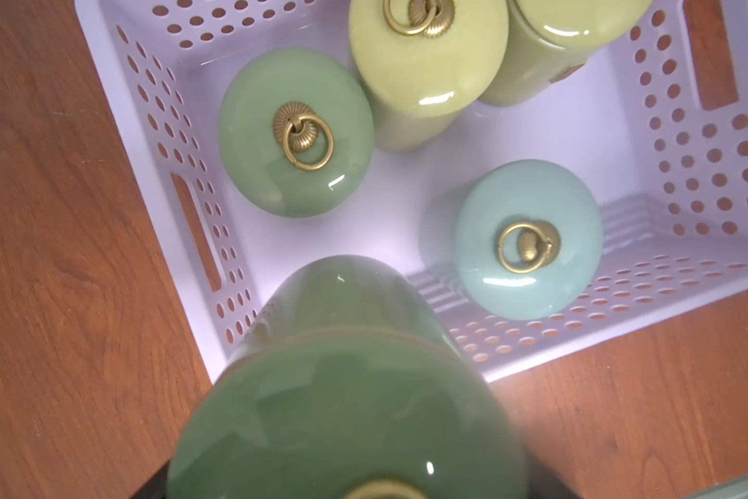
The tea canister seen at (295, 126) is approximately 7.9 centimeters in width.
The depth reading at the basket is 23.9 centimeters.
